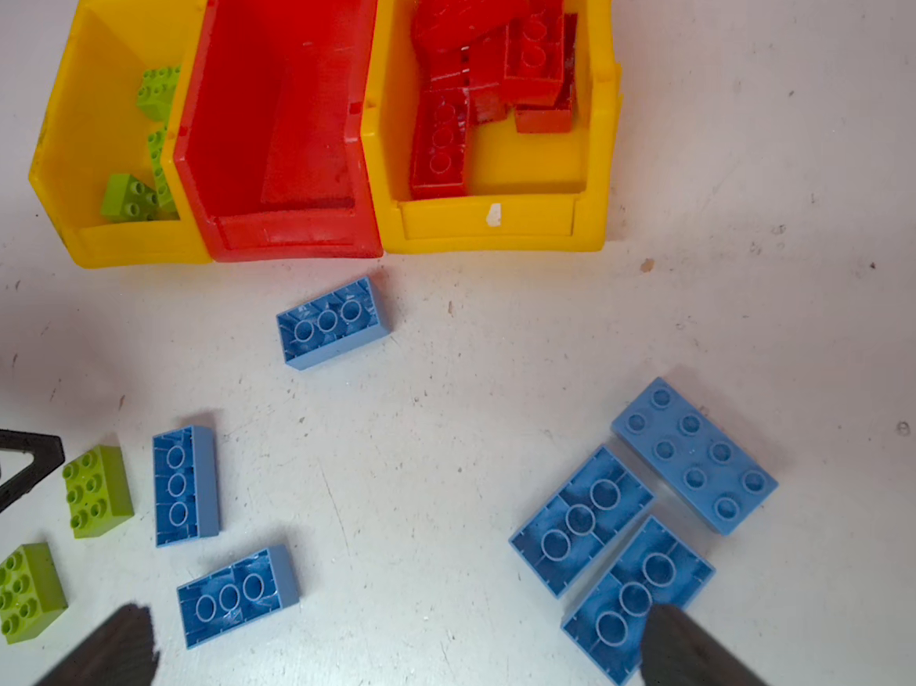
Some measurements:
Does moving the green brick near (26, 582) leftward, as the camera sees it, eat into the gap between it and the blue brick near (689, 451)?
no
Turn the image upside down: which of the green brick near (26, 582) or the blue brick near (689, 451) would now appear higher?
the green brick
On a slide of this picture viewed from its reverse side, which way from the green brick near (26, 582) is the blue brick near (689, 451), left or right?
left
